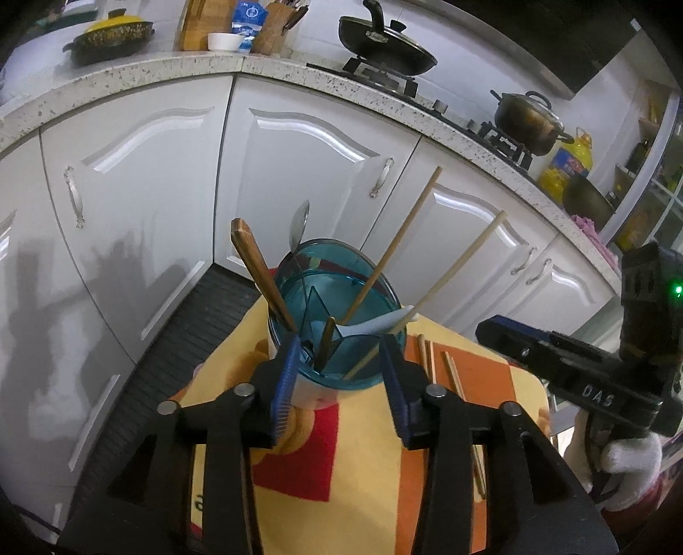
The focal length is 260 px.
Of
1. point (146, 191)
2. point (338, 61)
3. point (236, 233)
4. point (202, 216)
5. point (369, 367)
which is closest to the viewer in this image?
point (236, 233)

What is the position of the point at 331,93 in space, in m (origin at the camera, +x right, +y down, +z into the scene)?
(-0.013, -0.373, 0.432)

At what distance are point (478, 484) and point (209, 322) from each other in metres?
0.825

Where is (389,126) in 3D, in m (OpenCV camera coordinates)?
(0.107, -0.318, 0.472)

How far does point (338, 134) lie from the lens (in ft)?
1.682

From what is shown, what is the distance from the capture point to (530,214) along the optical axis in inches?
19.68

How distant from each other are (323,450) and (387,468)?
0.258ft

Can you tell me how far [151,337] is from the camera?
1.990 ft

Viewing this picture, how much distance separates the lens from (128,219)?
373 mm

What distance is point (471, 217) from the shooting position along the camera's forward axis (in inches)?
22.05

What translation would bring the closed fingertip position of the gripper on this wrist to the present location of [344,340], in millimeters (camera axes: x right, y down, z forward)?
(6, 20, 100)

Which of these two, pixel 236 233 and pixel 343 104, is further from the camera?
pixel 343 104

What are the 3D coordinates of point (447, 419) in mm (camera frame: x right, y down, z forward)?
(32, 41, 65)

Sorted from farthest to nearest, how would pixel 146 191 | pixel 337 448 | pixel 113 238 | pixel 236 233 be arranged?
pixel 146 191 → pixel 113 238 → pixel 337 448 → pixel 236 233

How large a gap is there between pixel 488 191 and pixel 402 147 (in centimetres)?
22.0

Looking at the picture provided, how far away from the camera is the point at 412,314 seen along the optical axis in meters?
0.205

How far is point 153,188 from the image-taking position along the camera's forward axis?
0.410 m

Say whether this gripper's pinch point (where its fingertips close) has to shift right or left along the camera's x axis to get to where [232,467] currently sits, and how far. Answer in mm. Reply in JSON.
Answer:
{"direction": "left", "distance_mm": 26}

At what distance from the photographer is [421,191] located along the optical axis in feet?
1.826

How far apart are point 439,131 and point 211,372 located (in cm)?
55.1

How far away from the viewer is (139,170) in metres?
0.344

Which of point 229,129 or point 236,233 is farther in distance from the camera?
point 229,129

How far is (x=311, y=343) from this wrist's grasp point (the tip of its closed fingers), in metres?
0.100

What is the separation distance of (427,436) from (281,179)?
0.652 m

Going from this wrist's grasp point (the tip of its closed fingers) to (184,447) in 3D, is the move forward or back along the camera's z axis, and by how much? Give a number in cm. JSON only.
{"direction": "back", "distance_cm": 7.2}

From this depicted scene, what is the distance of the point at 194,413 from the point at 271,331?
0.353 feet

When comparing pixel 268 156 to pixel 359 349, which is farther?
pixel 268 156
